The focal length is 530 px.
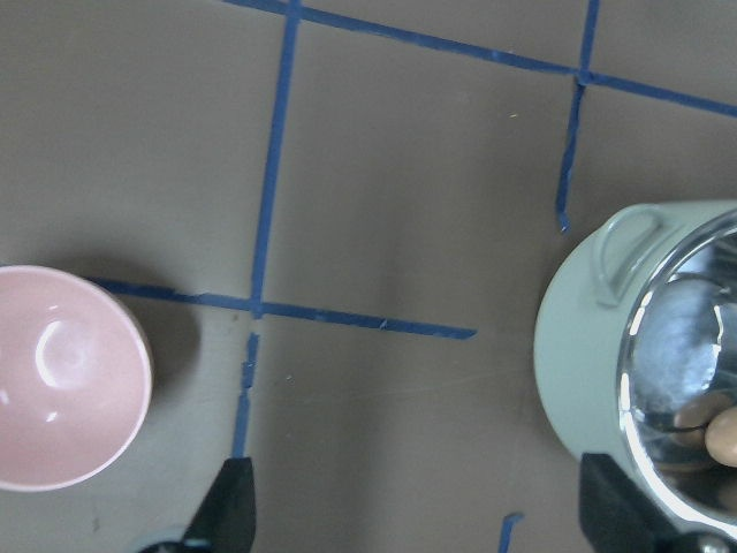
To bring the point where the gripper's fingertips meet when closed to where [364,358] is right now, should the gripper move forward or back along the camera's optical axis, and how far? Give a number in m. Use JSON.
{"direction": "forward", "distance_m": 0.324}

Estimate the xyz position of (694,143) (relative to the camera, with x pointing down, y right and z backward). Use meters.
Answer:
(-0.123, 0.294, -0.485)

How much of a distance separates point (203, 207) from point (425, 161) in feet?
0.647

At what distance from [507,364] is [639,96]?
271 mm

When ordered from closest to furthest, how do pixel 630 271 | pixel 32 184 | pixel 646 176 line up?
pixel 630 271, pixel 32 184, pixel 646 176

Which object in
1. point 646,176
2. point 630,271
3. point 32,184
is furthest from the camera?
point 646,176

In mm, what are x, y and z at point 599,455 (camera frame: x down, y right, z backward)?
(47, 60, -141)

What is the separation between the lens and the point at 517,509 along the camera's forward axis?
51.0 cm

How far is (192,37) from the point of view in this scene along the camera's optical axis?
17.64 inches

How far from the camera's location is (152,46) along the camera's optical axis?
1.466ft

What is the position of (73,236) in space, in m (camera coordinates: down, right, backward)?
(-0.035, -0.253, -0.452)

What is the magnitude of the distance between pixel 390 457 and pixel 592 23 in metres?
0.432

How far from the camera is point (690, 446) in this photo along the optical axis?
473 millimetres

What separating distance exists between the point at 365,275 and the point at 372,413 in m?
0.126

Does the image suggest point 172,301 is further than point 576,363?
Yes

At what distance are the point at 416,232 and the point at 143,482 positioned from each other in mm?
325

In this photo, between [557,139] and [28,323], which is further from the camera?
[557,139]

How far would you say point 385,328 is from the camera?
484mm

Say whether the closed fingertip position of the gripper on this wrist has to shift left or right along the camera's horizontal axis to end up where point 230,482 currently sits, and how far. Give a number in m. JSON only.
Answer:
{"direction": "left", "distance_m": 0.047}

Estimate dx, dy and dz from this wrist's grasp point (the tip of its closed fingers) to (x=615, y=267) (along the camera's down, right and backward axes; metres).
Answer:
(-0.065, 0.162, -0.223)

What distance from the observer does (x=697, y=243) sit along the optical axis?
0.350 metres

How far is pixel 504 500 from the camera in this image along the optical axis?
0.508 m

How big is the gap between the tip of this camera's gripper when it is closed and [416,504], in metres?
0.375

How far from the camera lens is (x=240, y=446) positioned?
1.552 ft

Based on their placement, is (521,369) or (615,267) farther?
(521,369)

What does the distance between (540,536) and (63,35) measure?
24.38 inches

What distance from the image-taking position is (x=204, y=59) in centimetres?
44.9
